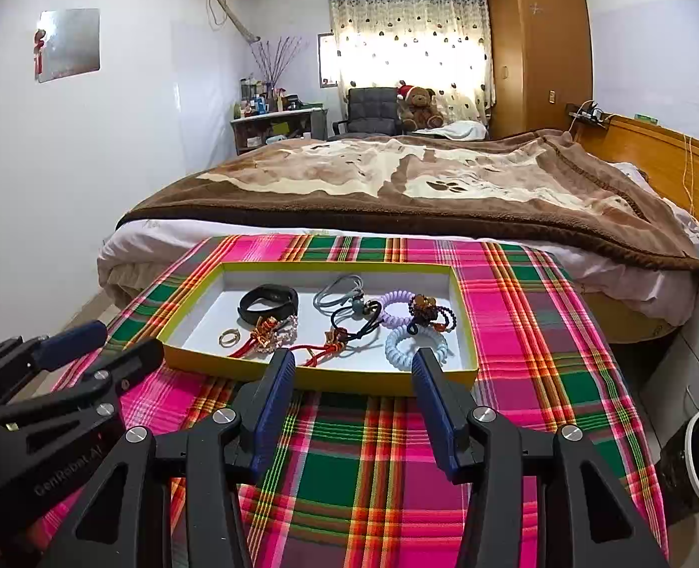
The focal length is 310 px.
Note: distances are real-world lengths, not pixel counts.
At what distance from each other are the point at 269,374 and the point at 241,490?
0.134 meters

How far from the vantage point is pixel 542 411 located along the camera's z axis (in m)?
0.195

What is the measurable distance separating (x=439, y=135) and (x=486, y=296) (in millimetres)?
2206

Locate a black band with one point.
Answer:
[268, 304]

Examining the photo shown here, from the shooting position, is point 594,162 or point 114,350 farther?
point 594,162

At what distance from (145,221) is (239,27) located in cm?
247.6

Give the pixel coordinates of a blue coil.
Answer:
(415, 349)

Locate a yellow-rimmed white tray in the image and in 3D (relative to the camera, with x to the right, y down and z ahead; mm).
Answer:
(456, 304), at (106, 21, 290)

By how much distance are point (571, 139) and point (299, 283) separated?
1777mm

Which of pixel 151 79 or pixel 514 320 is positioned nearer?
pixel 514 320

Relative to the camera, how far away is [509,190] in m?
0.893

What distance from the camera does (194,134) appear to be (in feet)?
5.875

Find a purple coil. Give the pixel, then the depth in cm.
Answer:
(394, 298), 32.6 cm

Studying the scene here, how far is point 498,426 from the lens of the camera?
0.228ft

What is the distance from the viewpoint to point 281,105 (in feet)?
7.702

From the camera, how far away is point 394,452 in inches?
7.38

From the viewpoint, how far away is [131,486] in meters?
0.045

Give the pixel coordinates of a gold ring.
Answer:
(228,338)

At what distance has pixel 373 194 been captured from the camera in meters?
0.808

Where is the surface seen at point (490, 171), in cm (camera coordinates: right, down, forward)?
(57.5, -45.5, 109.8)

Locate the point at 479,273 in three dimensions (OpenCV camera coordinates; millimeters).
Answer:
(163, -12, 361)

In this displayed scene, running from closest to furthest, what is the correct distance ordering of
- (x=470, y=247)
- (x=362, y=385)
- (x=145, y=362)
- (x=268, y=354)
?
1. (x=145, y=362)
2. (x=362, y=385)
3. (x=268, y=354)
4. (x=470, y=247)
